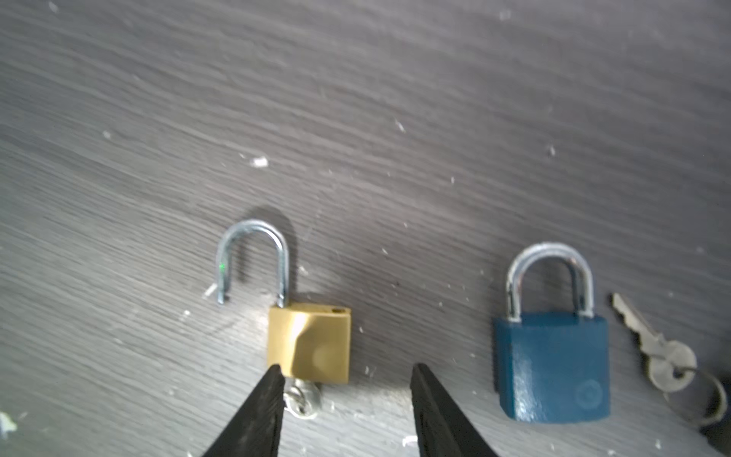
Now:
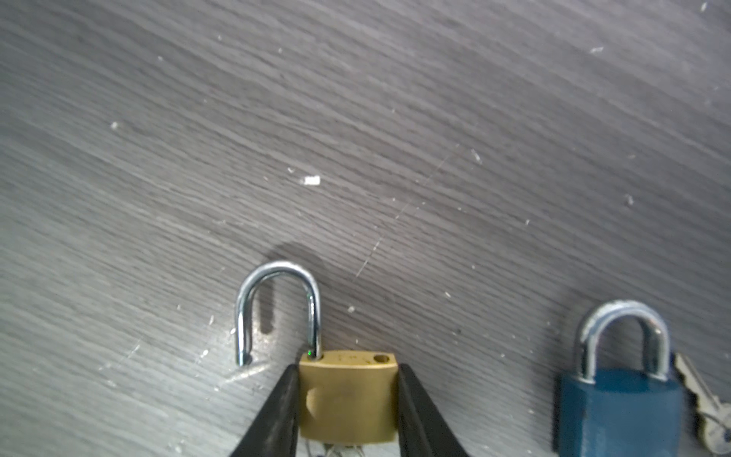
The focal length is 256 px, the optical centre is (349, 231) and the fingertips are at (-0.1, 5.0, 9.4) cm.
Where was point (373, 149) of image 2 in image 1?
[309, 130]
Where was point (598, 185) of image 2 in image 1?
[519, 140]
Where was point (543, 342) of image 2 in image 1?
[478, 289]
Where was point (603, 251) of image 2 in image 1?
[529, 201]
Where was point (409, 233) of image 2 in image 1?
[346, 200]
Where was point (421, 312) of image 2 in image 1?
[362, 268]
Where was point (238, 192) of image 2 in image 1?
[202, 178]
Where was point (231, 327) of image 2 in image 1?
[206, 290]
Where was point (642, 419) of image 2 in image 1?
[565, 350]
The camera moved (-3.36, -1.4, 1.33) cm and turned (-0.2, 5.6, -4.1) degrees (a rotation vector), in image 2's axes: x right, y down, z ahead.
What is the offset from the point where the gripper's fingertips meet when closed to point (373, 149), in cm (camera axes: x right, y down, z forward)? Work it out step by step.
Same point in image 1: (309, 130)
Lens distortion: small
Without the rotation = (309, 130) rotated by (0.2, -5.6, 4.1) degrees = (290, 123)
Parallax in x = 290 - 373 = -83 px
Pixels from centre = 290 - 349 = -59 px
Depth = (focal length * move right - pixels from centre * move ahead) / parallax = (256 * (-3.36) - (-59) * 1.33) / (-83) = (-860.16 - (-78.47)) / (-83) = -781.69 / (-83) = 9.4 cm
Right of the camera ~ 0.9 cm
Down from the camera ~ -2.8 cm
From the fingertips = (right, down, depth) - fingertips = (0.9, -2.8, 9.4) - (-0.1, 5.0, 9.4) = (1.0, -7.8, 0.0) cm
Between the fingers? no
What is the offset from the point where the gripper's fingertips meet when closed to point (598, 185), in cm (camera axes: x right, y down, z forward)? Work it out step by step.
Same point in image 1: (519, 140)
Lens distortion: small
Without the rotation = (519, 140) rotated by (0.2, -5.6, 4.1) degrees = (491, 155)
Parallax in x = 491 - 598 = -107 px
Pixels from centre = 491 - 349 = 142 px
Depth = (focal length * move right - pixels from centre * move ahead) / parallax = (256 * (-3.36) - 142 * 1.33) / (-107) = (-860.16 - 188.86) / (-107) = -1049.02 / (-107) = 9.8 cm
Right of the camera = (x - centre x) * depth / focal length = (598 - 349) * 9.8 / 256 = 9.5 cm
Down from the camera = (y - centre y) * depth / focal length = (185 - 231) * 9.8 / 256 = -1.8 cm
From the fingertips = (right, down, depth) - fingertips = (9.5, -1.8, 9.8) - (-0.1, 5.0, 9.4) = (9.6, -6.8, 0.4) cm
Between the fingers? no
